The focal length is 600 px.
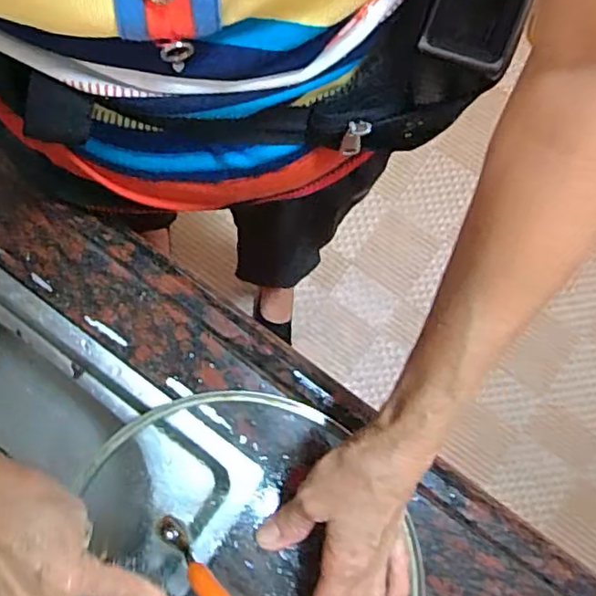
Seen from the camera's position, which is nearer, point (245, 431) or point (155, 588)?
point (155, 588)

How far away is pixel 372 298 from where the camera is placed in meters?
1.26

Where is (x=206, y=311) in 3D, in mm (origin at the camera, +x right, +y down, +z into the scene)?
(-69, 10, 435)

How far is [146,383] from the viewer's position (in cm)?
41.9

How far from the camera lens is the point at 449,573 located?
42.8 centimetres

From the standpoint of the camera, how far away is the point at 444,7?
321mm

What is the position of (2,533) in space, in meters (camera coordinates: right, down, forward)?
(-0.151, 0.120, 0.290)

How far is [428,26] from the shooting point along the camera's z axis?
322 millimetres

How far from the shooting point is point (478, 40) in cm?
32.1

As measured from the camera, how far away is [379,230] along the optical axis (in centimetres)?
132.3

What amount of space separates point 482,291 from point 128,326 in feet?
0.81

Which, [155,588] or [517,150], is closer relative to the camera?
[517,150]

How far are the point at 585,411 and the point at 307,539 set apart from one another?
109.5 cm

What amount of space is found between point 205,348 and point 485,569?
0.796ft

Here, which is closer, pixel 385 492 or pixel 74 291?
pixel 385 492

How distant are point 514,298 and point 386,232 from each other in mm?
1034

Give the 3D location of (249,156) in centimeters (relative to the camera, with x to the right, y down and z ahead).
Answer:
(-2.9, -8.2, 34.4)

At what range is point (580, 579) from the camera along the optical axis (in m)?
0.43

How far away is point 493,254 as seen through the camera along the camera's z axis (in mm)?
296

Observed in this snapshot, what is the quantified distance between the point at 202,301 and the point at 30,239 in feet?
0.46

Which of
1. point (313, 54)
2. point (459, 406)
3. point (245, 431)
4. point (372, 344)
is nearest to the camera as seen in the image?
point (313, 54)

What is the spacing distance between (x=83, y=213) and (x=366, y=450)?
0.27 metres

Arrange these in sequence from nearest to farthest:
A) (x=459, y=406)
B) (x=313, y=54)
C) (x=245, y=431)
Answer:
(x=313, y=54) → (x=459, y=406) → (x=245, y=431)
